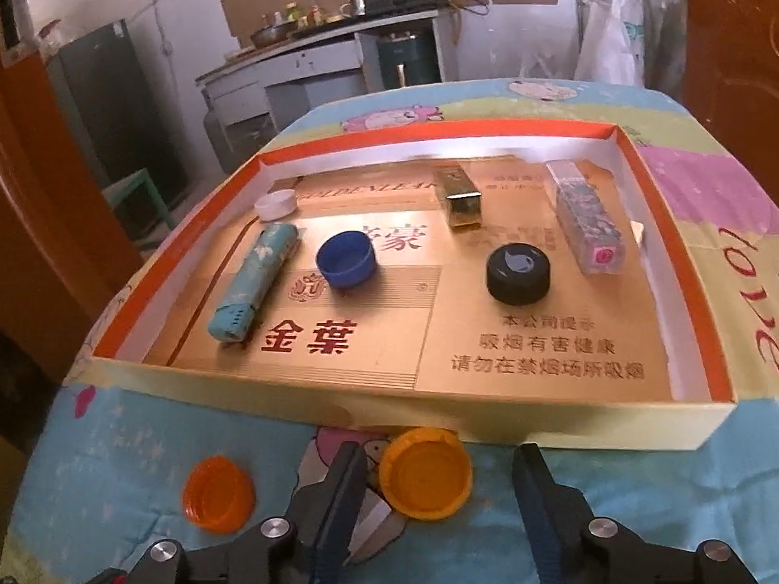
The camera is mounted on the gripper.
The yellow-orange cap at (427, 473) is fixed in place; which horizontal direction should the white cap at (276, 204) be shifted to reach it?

right

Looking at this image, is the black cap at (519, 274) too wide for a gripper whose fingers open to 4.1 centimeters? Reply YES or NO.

NO.

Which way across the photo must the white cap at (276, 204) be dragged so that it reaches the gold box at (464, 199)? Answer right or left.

right

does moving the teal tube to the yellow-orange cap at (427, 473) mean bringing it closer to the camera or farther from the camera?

closer

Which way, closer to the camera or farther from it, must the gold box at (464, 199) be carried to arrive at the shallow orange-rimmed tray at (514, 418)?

closer

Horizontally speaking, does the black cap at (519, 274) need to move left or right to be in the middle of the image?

left

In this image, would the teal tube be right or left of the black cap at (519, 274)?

left

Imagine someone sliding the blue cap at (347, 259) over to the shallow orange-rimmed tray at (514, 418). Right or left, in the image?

right

